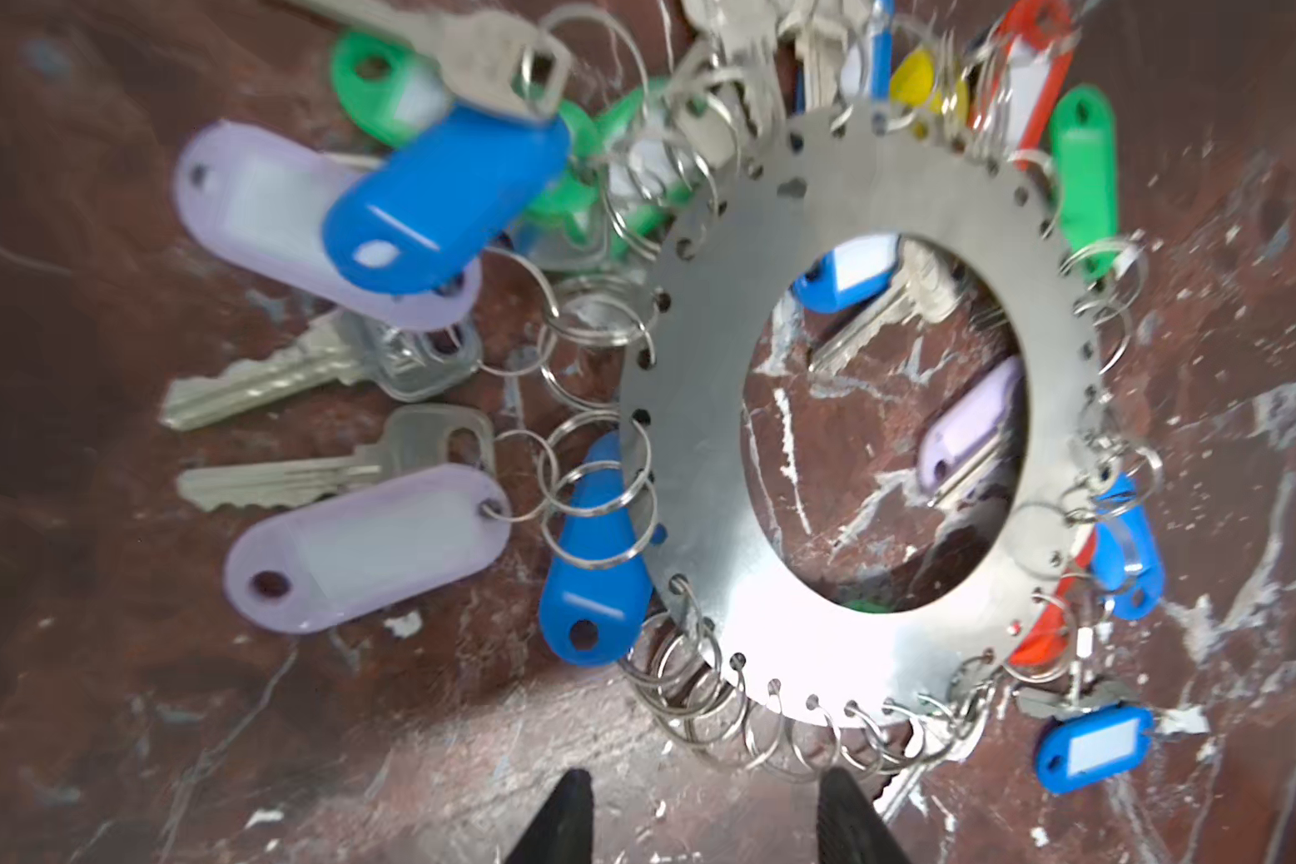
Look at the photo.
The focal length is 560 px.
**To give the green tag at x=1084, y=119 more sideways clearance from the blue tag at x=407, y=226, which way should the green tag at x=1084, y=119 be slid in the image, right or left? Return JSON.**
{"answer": "right"}

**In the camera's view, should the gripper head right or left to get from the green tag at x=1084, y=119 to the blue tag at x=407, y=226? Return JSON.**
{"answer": "left"}

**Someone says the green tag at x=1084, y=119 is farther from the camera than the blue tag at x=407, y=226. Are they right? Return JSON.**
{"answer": "yes"}

